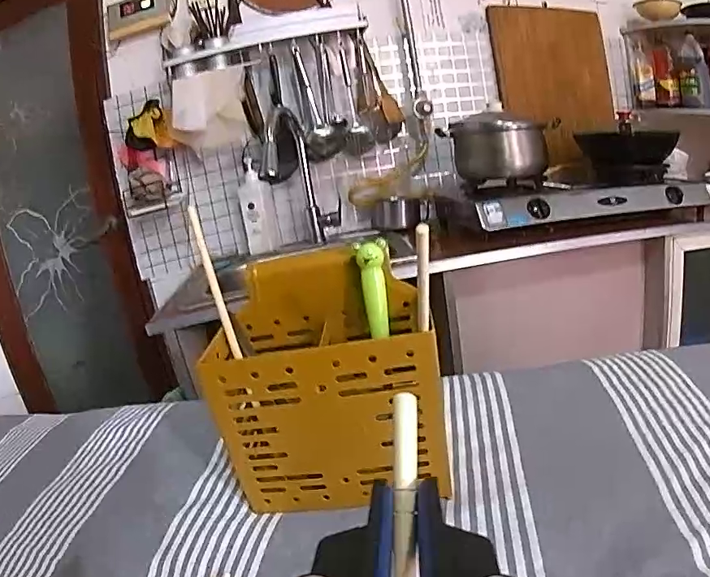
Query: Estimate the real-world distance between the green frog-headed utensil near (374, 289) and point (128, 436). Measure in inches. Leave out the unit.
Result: 12.8
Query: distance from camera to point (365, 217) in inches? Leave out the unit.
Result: 58.0
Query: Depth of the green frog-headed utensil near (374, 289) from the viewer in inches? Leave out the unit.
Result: 13.4
